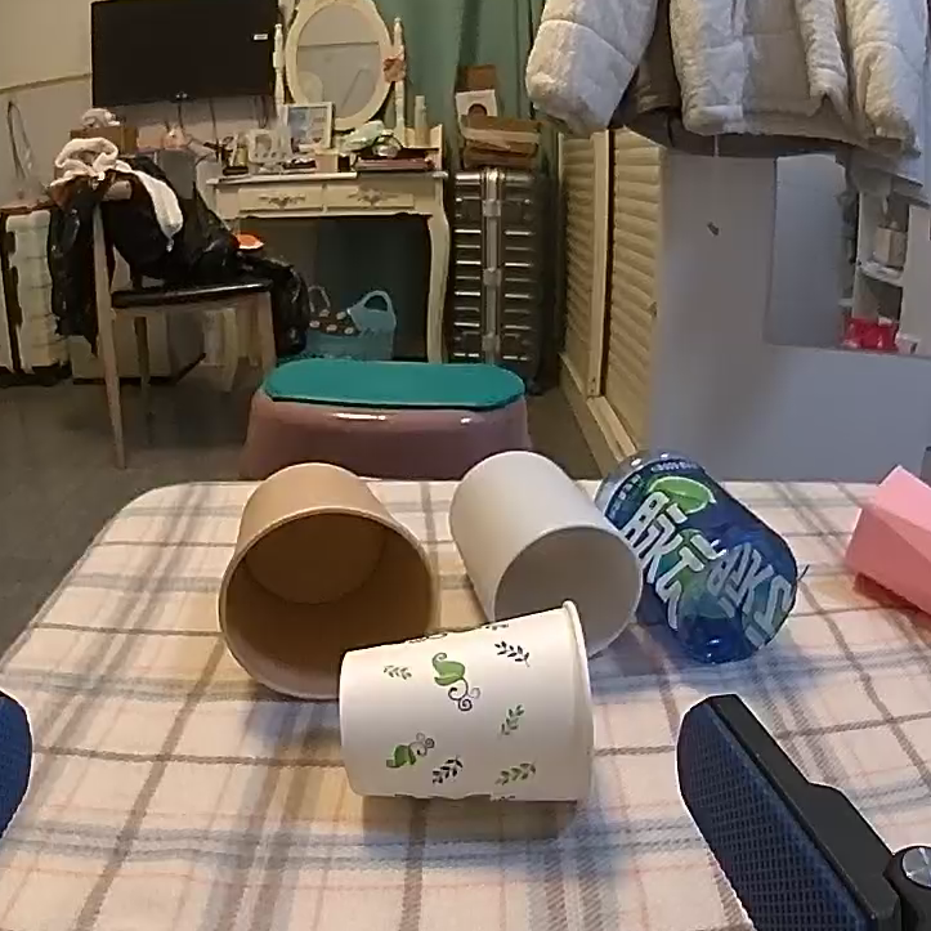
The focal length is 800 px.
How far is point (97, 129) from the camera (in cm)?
246.6
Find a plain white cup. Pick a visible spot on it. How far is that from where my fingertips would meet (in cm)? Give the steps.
Where the fingertips would meet: at (350, 679), depth ≈ 13.1 cm
Plain white cup: at (544, 553), depth ≈ 32.9 cm
Ahead = object depth - fingertip depth = 32.9 - 13.1 = 19.8 cm
Right of the fingertips ≈ 8.2 cm
Down from the fingertips ≈ -0.1 cm
Straight-line distance = √(ahead² + right² + down²) = √(19.8² + 8.2² + (-0.1)²) = 21.4 cm
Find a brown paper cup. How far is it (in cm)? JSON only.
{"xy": [321, 578], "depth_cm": 38.5}
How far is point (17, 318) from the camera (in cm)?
268.0
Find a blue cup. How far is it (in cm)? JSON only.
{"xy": [698, 578], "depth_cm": 31.5}
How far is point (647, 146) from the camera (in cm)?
146.5
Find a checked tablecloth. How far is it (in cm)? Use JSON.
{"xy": [331, 894], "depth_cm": 23.0}
